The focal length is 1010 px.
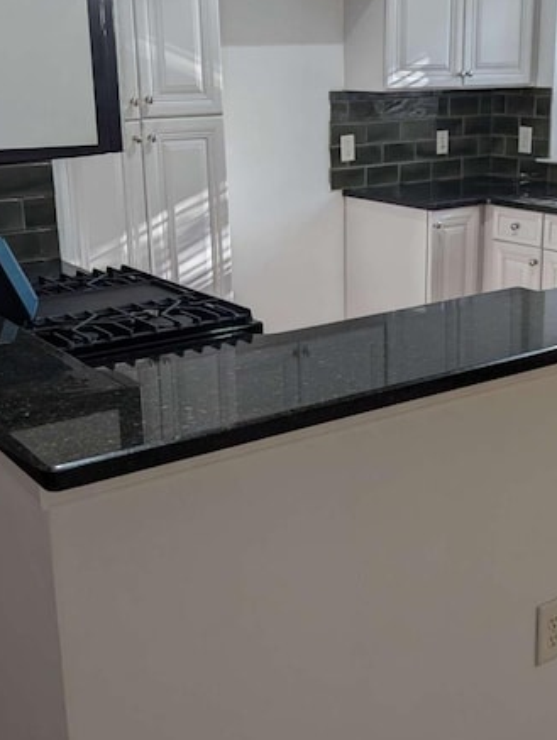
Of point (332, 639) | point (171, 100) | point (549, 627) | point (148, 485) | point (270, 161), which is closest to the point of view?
point (148, 485)

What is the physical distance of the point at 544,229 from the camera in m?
4.07

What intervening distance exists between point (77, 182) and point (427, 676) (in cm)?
220

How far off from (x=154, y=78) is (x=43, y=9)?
5.35ft

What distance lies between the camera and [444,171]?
4.76 meters

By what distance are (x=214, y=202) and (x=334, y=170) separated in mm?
993

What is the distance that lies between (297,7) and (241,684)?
3337 mm

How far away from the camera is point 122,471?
3.96 ft

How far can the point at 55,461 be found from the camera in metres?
1.18

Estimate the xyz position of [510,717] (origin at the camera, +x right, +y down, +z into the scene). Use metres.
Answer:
(0.43, 0.63, 1.85)

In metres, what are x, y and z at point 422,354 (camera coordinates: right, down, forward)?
(0.22, -0.02, 1.53)

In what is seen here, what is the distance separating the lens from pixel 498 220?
426 cm

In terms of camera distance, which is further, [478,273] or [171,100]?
[478,273]

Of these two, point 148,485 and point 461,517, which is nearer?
point 148,485

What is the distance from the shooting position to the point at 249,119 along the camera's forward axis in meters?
4.17

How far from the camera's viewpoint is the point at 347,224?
14.8 ft

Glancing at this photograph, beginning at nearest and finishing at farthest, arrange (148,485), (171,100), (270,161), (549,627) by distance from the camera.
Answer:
(148,485)
(549,627)
(171,100)
(270,161)

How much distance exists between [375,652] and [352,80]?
10.5 feet

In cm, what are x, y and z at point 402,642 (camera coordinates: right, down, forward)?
(20, 44, 165)

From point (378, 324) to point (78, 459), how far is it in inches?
26.6

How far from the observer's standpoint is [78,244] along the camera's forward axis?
342 cm

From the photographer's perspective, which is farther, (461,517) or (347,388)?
(461,517)

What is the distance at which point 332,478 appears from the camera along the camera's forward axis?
149cm
